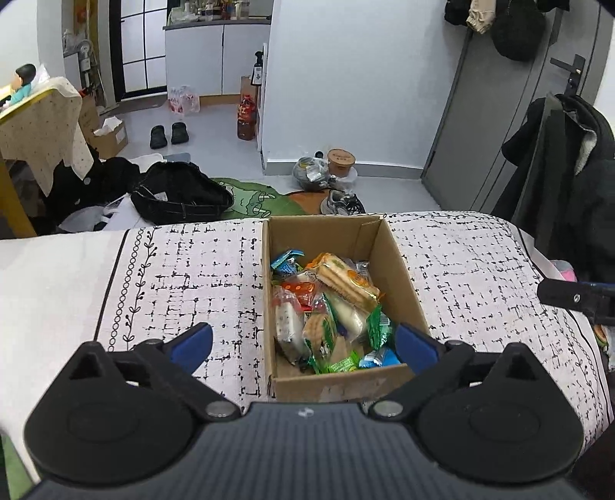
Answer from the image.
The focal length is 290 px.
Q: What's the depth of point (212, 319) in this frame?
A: approx. 33.8 centimetres
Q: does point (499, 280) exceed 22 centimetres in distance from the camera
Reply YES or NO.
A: YES
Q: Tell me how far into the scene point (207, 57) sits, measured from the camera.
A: approx. 177.7 centimetres
